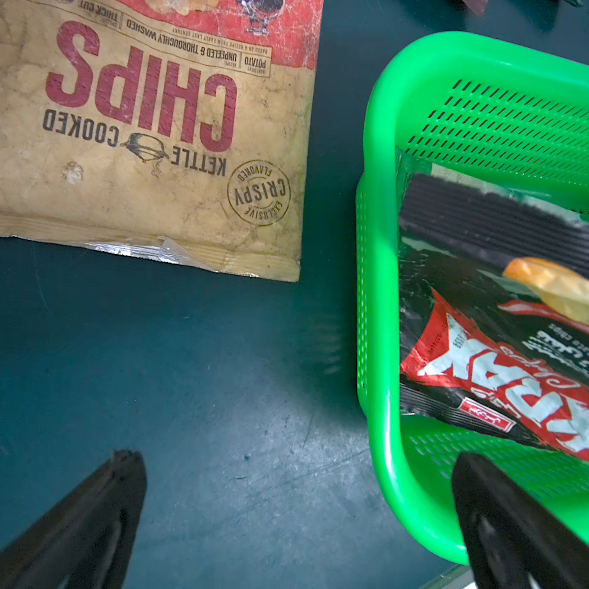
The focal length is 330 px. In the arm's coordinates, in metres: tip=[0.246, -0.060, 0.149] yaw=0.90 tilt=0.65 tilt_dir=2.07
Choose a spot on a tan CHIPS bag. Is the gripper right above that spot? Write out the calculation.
Tan CHIPS bag: at (132, 115)
Spot straight below the gripper: (242, 389)
Error right in the image ≈ -0.074 m
Error up in the image ≈ 0.164 m
Image right, in the arm's axes = (cos(yaw), sin(yaw)) = (cos(0.90), sin(0.90)) = (0.622, 0.783)
Image up, in the arm's axes = (-sin(yaw), cos(yaw)) = (-0.783, 0.622)
Move = error right × image right + error up × image up = -0.074 × (0.622, 0.783) + 0.164 × (-0.783, 0.622) = (-0.174, 0.044) m
New position = tip + move = (0.246, -0.060) + (-0.174, 0.044) = (0.072, -0.016) m
Length of the move = √((-0.174)² + 0.044²) = 0.179 m
Lined up (within 0.02 m)? 0.179 ≥ 0.02, so no
